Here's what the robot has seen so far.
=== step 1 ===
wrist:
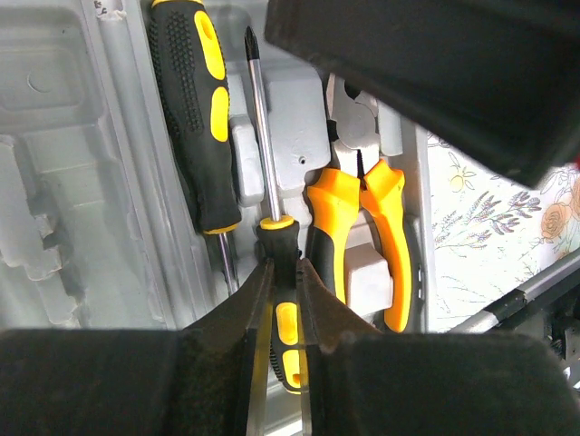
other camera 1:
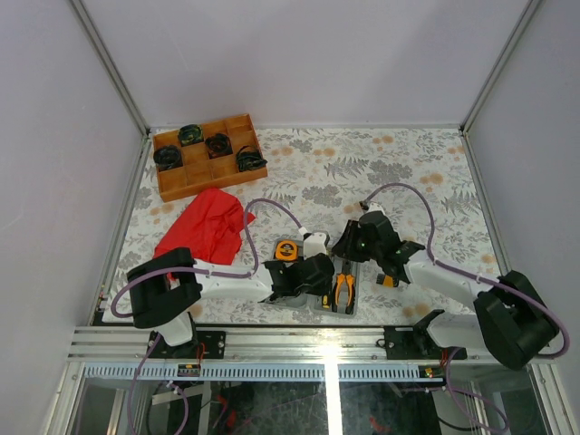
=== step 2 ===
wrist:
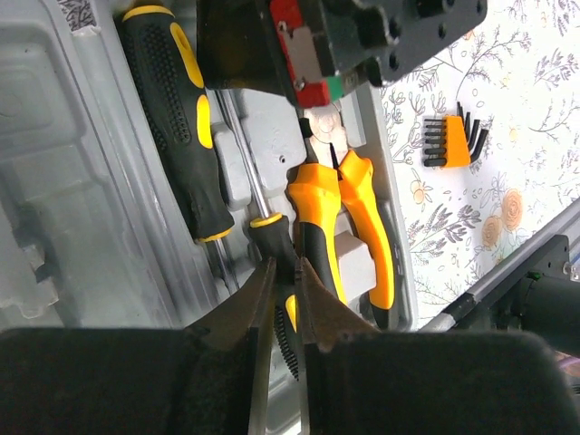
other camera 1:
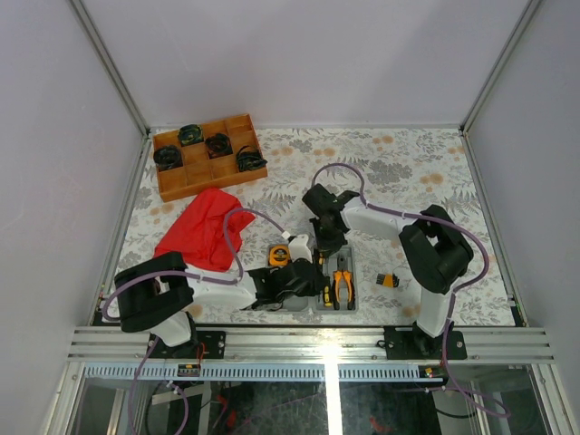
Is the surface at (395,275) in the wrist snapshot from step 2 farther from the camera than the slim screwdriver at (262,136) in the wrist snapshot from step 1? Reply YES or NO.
YES
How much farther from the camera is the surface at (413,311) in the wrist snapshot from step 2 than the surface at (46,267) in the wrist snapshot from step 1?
8.5 centimeters
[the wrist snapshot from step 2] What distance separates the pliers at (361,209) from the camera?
roughly 17.7 centimeters
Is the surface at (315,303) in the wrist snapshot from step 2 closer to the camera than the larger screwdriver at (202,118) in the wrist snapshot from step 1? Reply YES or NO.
YES
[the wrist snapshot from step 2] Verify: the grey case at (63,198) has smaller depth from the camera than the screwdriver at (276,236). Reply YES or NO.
YES
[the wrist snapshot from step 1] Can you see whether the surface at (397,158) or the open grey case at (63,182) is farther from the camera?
the surface at (397,158)
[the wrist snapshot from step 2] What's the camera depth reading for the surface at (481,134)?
roughly 26.5 centimeters
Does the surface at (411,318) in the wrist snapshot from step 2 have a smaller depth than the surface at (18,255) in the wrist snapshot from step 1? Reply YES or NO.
NO
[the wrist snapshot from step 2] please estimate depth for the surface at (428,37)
roughly 7.1 centimeters
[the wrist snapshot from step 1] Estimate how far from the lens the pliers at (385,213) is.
roughly 16.3 centimeters
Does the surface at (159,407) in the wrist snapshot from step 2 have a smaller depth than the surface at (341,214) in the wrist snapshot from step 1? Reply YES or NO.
YES
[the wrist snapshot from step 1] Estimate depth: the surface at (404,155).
roughly 16.8 centimeters
